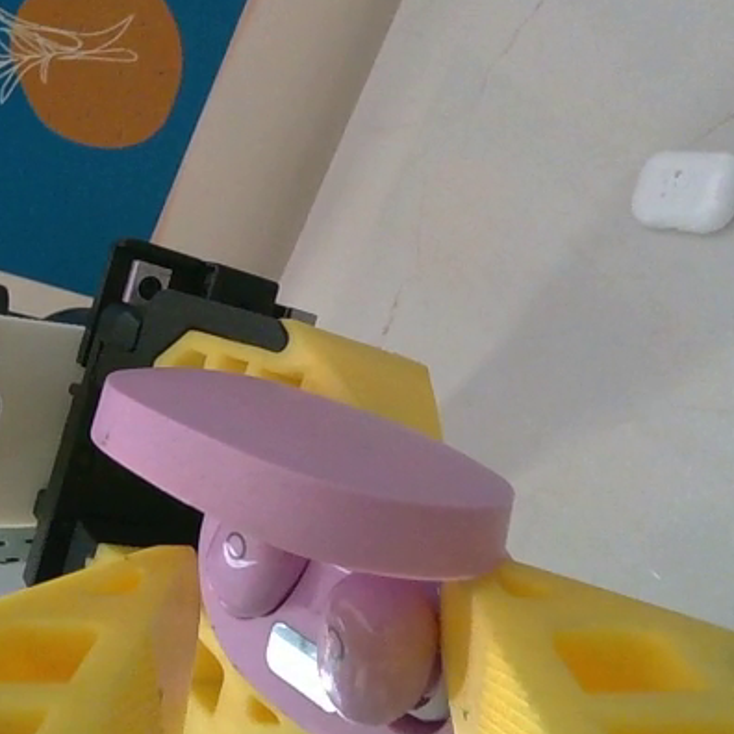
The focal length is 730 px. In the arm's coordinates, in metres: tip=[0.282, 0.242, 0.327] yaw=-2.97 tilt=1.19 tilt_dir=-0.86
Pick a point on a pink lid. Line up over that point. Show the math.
Pink lid: at (317, 477)
Going straight down, the gripper lands at: (324, 582)
Gap right in the image ≈ 0.017 m
Gap up in the image ≈ 0.008 m
Image right, in the arm's axes = (cos(yaw), sin(yaw)) = (cos(-2.97), sin(-2.97)) = (-0.985, -0.171)
Image up, in the arm's axes = (-sin(yaw), cos(yaw)) = (0.171, -0.985)
Move = gap right × image right + gap up × image up = 0.017 × (-0.985, -0.171) + 0.008 × (0.171, -0.985) = (-0.015, -0.011) m
New position = tip + move = (0.282, 0.242) + (-0.015, -0.011) = (0.267, 0.231) m
Length of the move = √((-0.015)² + (-0.011)²) = 0.019 m
Lined up before the move (within 0.02 m)? 0.019 < 0.02, so yes
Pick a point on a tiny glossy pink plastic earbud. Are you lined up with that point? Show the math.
Tiny glossy pink plastic earbud: at (379, 644)
Going straight down, the gripper lands at: (324, 582)
Gap right in the image ≈ 0.008 m
Gap up in the image ≈ -0.007 m
Image right, in the arm's axes = (cos(yaw), sin(yaw)) = (cos(-2.97), sin(-2.97)) = (-0.985, -0.171)
Image up, in the arm's axes = (-sin(yaw), cos(yaw)) = (0.171, -0.985)
Move = gap right × image right + gap up × image up = 0.008 × (-0.985, -0.171) + (-0.007) × (0.171, -0.985) = (-0.009, 0.006) m
New position = tip + move = (0.282, 0.242) + (-0.009, 0.006) = (0.273, 0.248) m
Length of the move = √((-0.009)² + 0.006²) = 0.011 m
Lined up (within 0.02 m)? 0.011 < 0.02, so yes
